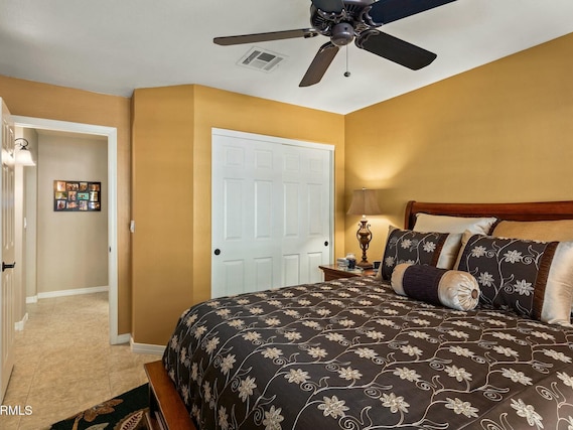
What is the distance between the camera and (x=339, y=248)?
4134 mm

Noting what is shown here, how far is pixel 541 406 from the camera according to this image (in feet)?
3.21

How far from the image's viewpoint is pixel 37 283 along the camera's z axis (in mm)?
4957

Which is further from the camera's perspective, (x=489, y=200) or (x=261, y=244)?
(x=261, y=244)

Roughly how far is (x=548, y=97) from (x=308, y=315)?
2.27 m

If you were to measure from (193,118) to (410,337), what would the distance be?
262 cm

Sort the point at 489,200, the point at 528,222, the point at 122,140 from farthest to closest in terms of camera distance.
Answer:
the point at 122,140 > the point at 489,200 > the point at 528,222

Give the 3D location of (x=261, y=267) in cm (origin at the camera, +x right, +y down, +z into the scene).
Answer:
(-27, 55, 356)

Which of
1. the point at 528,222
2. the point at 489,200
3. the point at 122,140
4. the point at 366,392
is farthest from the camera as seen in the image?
the point at 122,140

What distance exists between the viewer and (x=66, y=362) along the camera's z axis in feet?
9.65

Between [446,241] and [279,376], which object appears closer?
[279,376]

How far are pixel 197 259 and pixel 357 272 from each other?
58.6 inches

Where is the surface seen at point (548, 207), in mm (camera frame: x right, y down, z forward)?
(1756, -47, 2288)

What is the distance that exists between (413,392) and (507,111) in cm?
245

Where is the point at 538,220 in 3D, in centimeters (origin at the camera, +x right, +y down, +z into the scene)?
(172, 3, 233)

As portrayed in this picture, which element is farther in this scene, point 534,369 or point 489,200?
point 489,200

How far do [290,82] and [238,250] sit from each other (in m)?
1.69

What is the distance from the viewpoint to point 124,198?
3392 millimetres

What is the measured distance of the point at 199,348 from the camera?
1.51 m

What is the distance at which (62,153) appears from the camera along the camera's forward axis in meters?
5.11

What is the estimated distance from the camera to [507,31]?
2221 millimetres

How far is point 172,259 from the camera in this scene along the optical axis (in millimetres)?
3169

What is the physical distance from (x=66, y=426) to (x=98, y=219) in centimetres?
397
